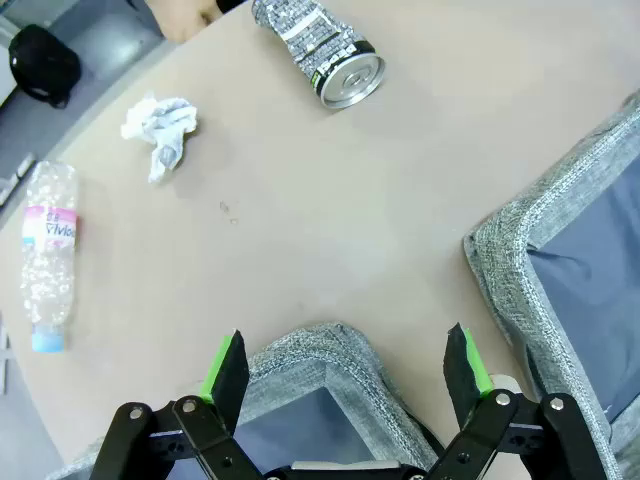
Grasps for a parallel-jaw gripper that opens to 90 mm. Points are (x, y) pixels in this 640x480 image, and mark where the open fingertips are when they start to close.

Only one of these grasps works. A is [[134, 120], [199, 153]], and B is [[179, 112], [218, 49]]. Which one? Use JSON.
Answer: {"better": "A", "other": "finger_hits_object"}

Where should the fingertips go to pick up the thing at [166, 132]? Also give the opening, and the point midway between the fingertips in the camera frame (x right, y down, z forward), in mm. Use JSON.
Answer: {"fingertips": [[145, 186], [196, 97]], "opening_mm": 81, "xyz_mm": [-121, -82, 260]}

